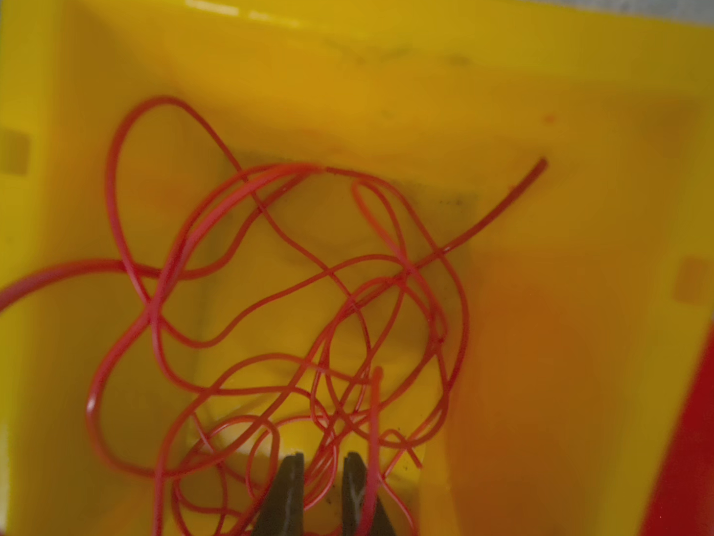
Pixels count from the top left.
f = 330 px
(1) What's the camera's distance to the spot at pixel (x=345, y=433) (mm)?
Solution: approx. 132 mm
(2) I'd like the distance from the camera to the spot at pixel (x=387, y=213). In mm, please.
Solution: approx. 130 mm
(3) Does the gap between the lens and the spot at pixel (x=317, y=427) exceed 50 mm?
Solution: yep
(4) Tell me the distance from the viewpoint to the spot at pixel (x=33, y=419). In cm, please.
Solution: approx. 5.5 cm
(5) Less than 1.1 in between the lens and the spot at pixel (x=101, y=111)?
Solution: nope
